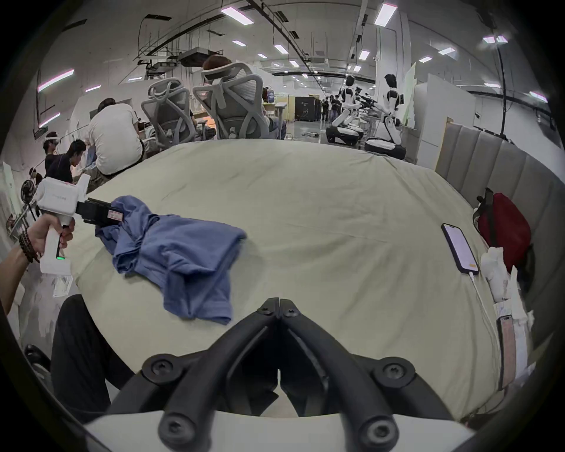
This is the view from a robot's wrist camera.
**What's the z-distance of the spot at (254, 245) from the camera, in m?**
0.276 m

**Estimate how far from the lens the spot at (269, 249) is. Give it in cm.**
27.0 cm

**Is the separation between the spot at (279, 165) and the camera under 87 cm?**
yes

